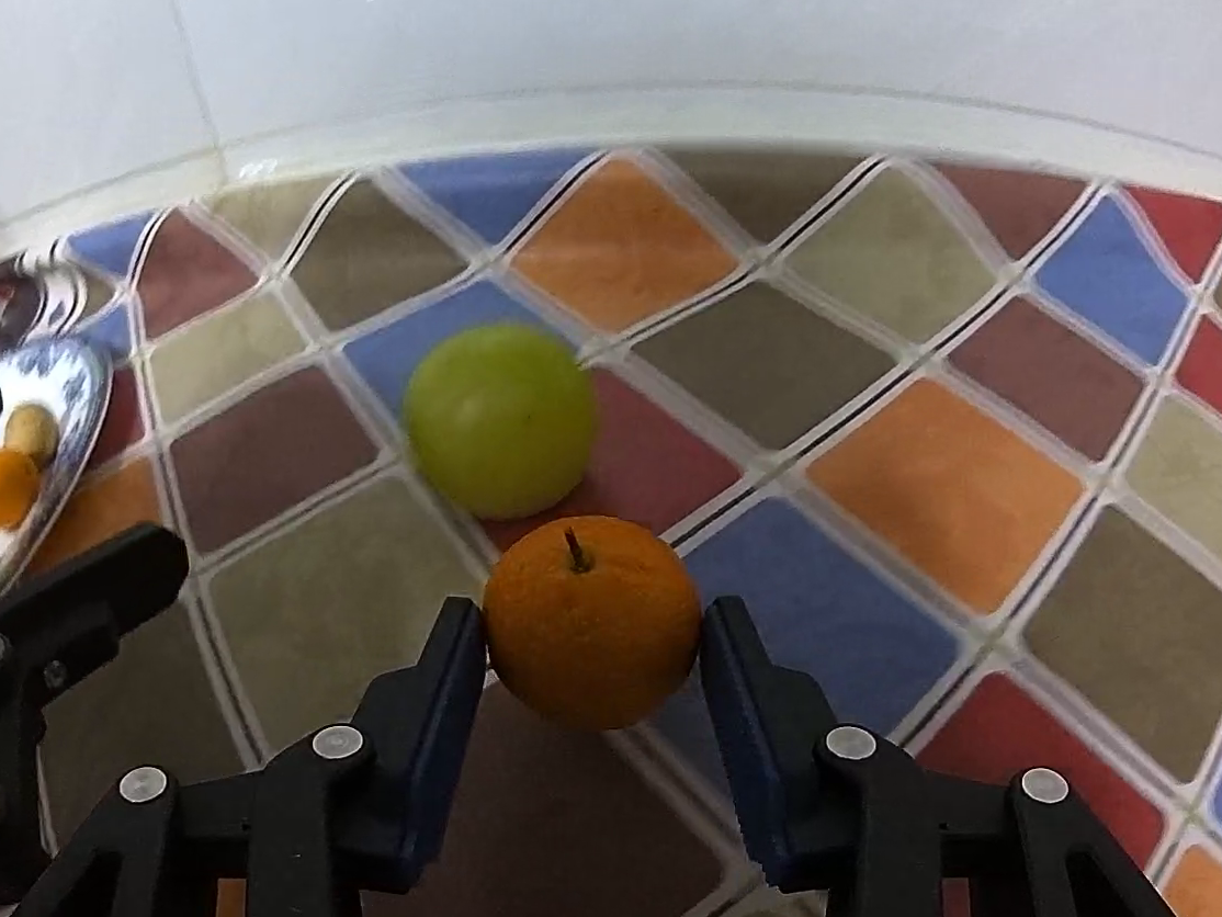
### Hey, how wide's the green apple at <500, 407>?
4.8 cm.

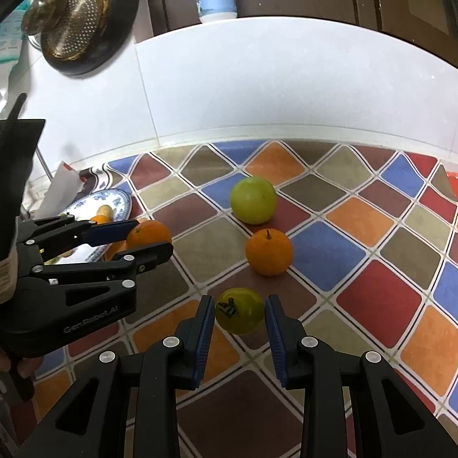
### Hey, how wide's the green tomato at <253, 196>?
4.8 cm.

